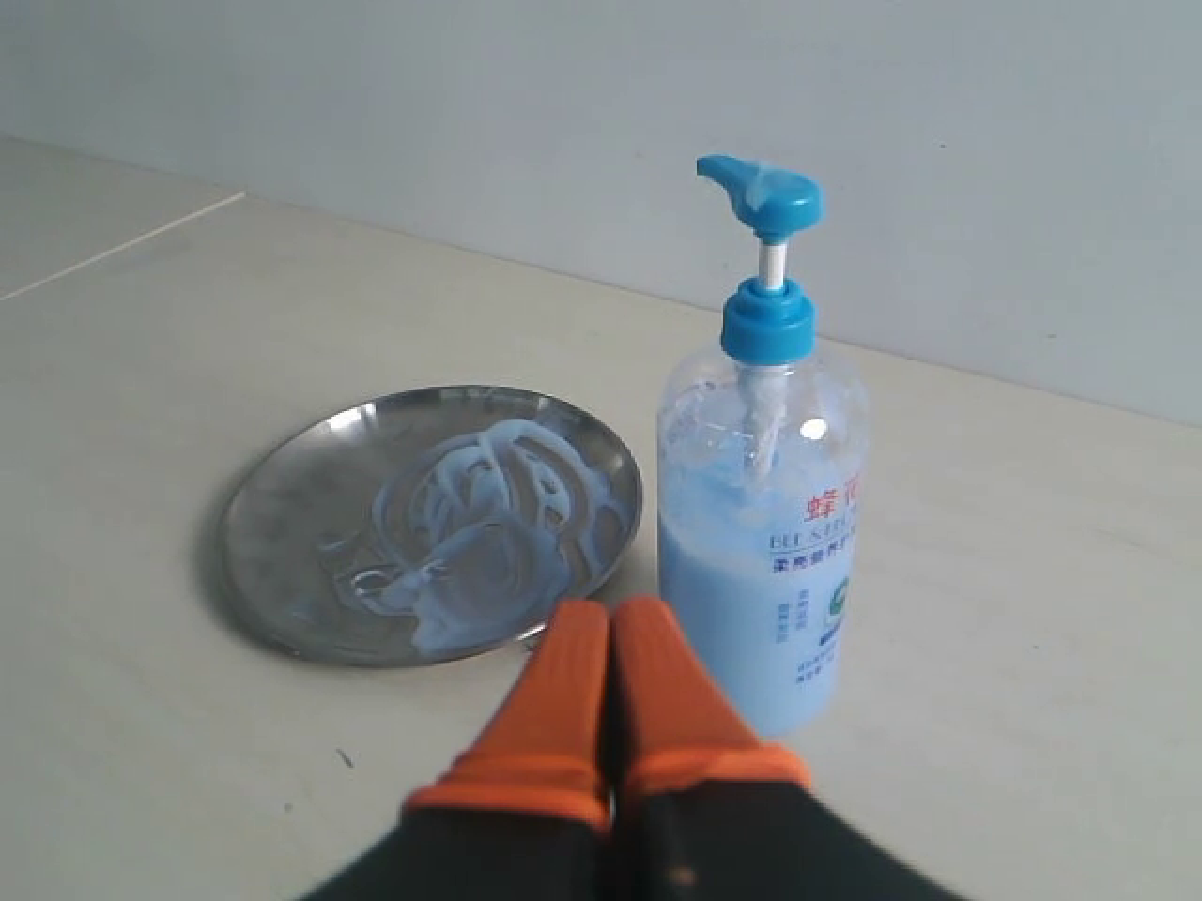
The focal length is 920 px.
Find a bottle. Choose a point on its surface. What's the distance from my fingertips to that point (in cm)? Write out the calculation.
Where the fingertips would meet: pixel (610, 674), depth ≈ 12.0 cm
Bottle: pixel (761, 436), depth ≈ 36.4 cm
Ahead = object depth − fingertip depth = 36.4 − 12.0 = 24.4 cm
Right of the fingertips ≈ 6.3 cm
Down from the fingertips ≈ -2.5 cm
Distance = √(ahead² + right² + down²) = √(24.4² + 6.3² + (-2.5)²) = 25.3 cm
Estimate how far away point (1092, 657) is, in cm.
48.1
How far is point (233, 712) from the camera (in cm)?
48.2
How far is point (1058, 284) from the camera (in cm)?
63.5
